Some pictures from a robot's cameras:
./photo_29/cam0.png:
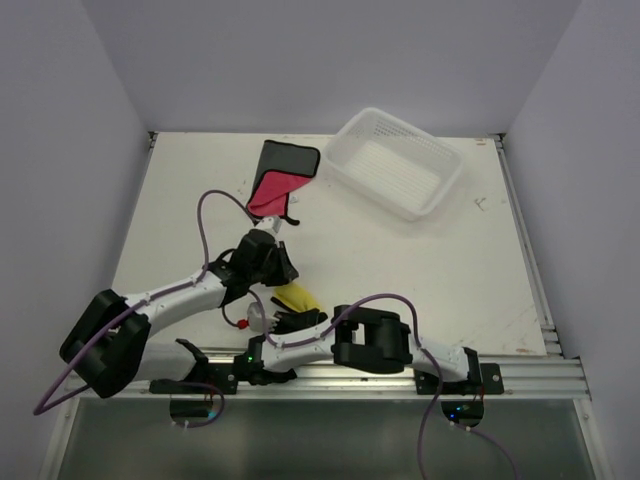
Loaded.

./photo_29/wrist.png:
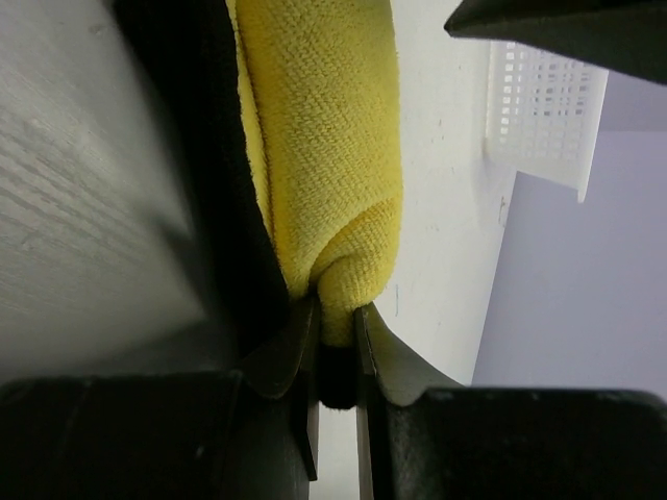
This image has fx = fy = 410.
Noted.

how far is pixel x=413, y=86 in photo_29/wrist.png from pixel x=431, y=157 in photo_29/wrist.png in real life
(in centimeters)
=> ~6.3cm
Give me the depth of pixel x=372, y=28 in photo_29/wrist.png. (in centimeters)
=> ~11.0cm
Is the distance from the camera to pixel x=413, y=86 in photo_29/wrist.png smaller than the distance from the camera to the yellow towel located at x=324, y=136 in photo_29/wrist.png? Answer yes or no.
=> no
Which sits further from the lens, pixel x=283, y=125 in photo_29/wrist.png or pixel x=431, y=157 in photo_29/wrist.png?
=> pixel x=431, y=157 in photo_29/wrist.png
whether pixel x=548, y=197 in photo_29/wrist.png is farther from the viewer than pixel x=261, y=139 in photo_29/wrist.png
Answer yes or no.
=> yes
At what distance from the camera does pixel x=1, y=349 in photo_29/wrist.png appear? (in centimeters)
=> ~7.6cm
